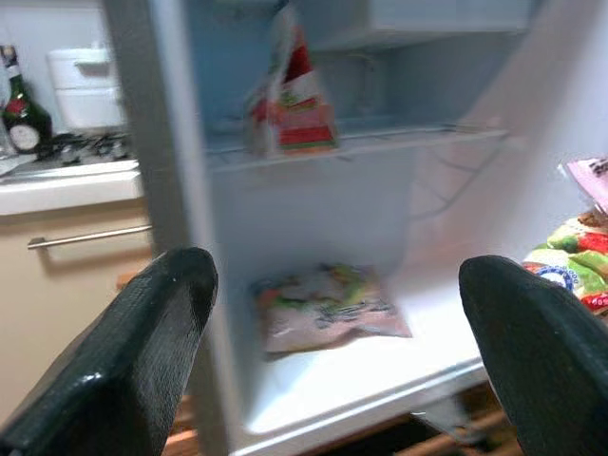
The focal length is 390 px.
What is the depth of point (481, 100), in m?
0.43
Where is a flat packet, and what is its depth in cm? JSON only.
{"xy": [328, 304], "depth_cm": 41.3}
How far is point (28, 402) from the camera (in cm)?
5.5
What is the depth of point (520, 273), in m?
0.08
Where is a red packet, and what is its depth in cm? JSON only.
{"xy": [290, 90], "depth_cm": 32.4}
